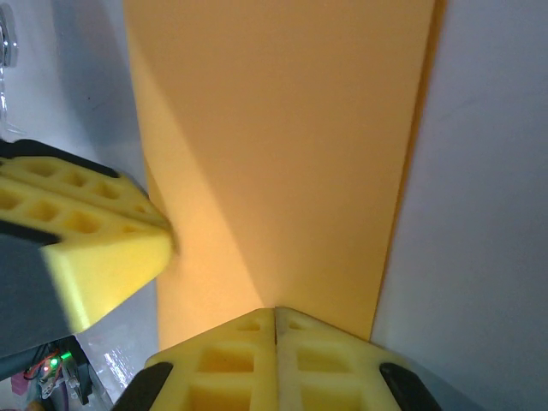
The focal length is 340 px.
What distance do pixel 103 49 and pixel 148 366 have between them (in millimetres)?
129

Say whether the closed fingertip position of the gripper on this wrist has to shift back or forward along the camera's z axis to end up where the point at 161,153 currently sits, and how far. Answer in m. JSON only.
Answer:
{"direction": "forward", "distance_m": 0.026}

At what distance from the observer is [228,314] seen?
11.4cm

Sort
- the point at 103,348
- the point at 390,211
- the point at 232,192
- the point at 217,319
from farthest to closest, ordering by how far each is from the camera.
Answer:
1. the point at 103,348
2. the point at 217,319
3. the point at 232,192
4. the point at 390,211

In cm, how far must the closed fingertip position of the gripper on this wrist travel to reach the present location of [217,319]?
3.3

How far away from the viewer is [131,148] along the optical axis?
140mm

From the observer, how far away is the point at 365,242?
0.069 meters

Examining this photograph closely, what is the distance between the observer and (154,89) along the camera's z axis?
0.114 meters

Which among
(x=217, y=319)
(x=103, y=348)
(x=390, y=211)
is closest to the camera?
(x=390, y=211)

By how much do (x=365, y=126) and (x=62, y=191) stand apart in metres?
0.104

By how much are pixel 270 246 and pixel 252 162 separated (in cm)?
2.3

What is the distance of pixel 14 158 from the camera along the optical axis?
0.119 metres

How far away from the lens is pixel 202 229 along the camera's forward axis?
11.2 cm

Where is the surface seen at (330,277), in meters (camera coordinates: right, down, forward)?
(0.014, 0.017, 0.078)

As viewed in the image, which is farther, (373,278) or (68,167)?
(68,167)

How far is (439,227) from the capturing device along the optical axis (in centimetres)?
5.8

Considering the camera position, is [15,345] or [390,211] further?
[15,345]

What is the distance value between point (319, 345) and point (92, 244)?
2.87 inches

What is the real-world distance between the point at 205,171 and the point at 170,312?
77mm

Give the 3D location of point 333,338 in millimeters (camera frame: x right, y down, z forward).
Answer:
(13, 29, 73)

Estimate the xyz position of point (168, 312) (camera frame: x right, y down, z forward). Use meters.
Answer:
(-0.047, 0.048, 0.151)

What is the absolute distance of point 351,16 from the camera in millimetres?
60

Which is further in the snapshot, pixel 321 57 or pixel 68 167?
pixel 68 167

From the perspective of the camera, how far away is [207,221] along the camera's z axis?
0.357ft

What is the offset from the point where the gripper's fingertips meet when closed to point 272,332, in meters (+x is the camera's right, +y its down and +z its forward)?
(-0.001, -0.005, -0.019)

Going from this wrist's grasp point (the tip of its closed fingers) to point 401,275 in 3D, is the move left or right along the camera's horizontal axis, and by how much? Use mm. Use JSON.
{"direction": "right", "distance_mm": 24}
